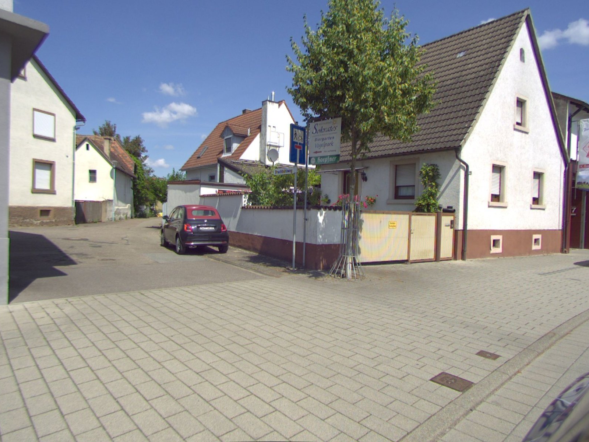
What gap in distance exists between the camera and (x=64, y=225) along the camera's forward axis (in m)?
19.8

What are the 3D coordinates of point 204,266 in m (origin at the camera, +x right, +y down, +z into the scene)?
(-2.19, 1.07, 8.73)

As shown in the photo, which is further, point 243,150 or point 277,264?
point 243,150

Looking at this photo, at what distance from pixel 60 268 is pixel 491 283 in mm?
9459

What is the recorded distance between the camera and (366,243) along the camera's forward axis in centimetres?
1008

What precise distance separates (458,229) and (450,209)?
67cm

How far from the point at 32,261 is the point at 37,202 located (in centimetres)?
1343

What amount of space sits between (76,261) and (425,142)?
36.7 ft

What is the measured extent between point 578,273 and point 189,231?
35.6 feet

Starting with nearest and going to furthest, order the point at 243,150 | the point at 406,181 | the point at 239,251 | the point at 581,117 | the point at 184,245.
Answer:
the point at 184,245
the point at 239,251
the point at 406,181
the point at 581,117
the point at 243,150

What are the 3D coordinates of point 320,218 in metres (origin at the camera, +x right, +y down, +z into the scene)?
(0.63, -0.05, 9.08)

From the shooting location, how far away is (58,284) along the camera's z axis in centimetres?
618

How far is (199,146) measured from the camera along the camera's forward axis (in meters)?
32.3

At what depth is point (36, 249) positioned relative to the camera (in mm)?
10261

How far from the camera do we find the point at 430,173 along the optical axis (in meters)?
12.4

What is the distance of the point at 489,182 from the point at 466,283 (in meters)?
6.23

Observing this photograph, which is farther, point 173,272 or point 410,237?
point 410,237

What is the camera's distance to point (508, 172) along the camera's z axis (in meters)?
13.7

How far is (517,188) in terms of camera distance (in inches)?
555

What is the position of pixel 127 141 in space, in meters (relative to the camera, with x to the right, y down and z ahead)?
(-20.82, -9.54, 44.33)

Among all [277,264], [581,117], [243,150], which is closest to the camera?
[277,264]

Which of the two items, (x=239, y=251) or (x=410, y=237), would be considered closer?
(x=410, y=237)

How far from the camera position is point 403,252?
1086cm
